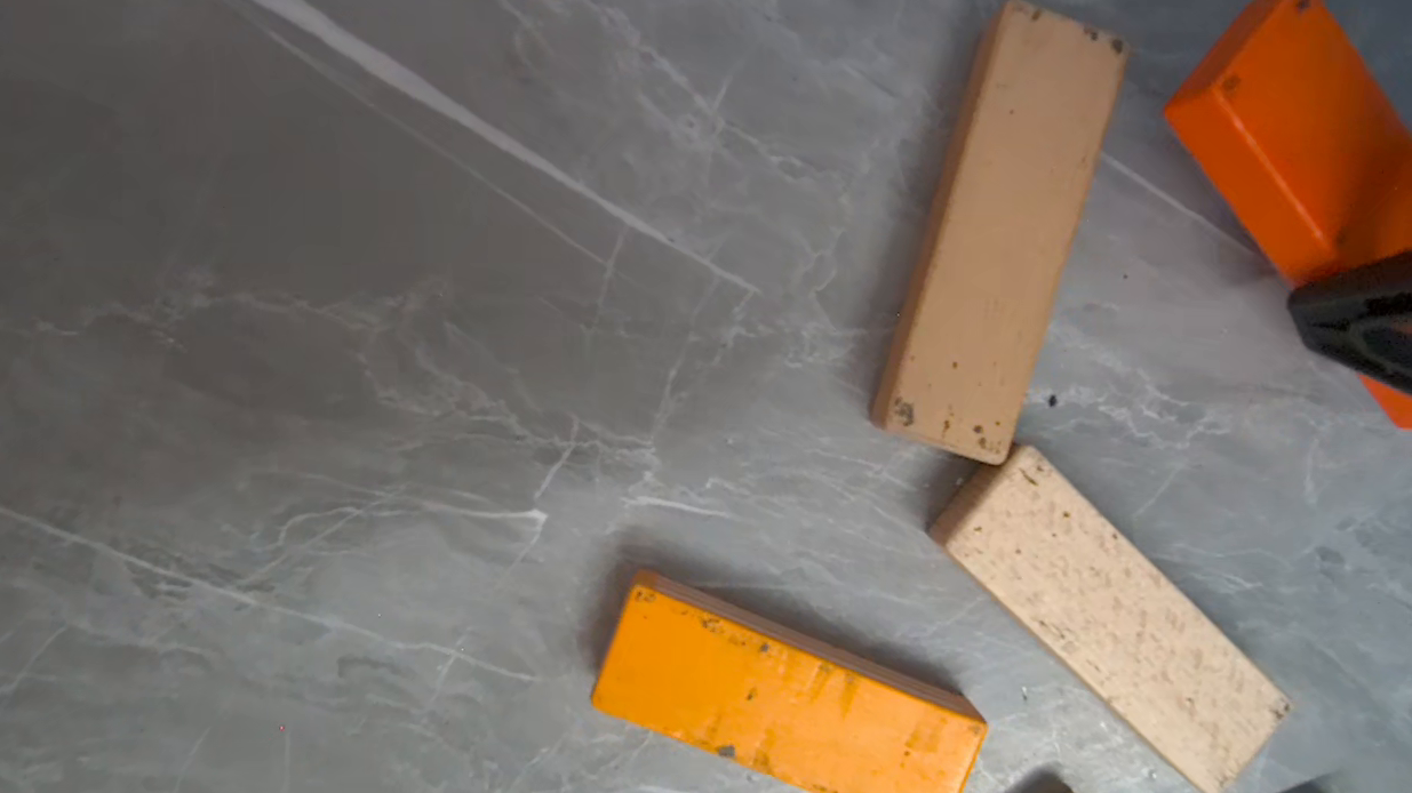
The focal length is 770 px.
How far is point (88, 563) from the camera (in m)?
0.171
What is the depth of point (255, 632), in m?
0.175
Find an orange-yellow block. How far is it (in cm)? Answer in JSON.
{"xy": [708, 675], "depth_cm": 16.8}
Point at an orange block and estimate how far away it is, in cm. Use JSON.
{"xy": [1279, 113], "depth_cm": 14.7}
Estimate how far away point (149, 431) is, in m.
0.170
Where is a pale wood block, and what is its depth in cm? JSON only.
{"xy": [1028, 537], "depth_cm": 17.0}
